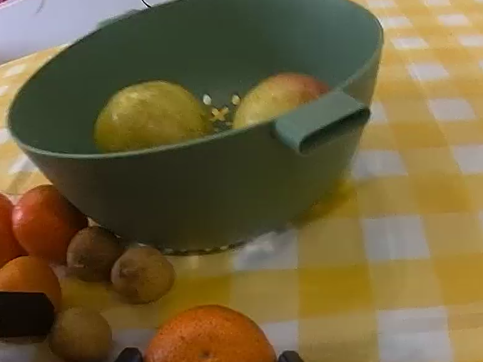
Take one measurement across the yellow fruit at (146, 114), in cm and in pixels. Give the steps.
Real span ≈ 6.1 cm
Edges: (95, 123), (203, 105)
Apparent span = √((203 - 95)² + (123 - 105)²) = 109 px
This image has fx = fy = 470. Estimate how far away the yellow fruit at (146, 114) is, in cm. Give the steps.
Distance = focal length · real span / apparent span = 470 · 6.1 / 109 = 26.3 cm
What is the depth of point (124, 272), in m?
0.211
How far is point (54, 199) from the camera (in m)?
0.236
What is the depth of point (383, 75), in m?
0.319
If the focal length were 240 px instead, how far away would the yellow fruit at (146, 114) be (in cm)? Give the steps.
Distance = focal length · real span / apparent span = 240 · 6.1 / 109 = 13.4 cm
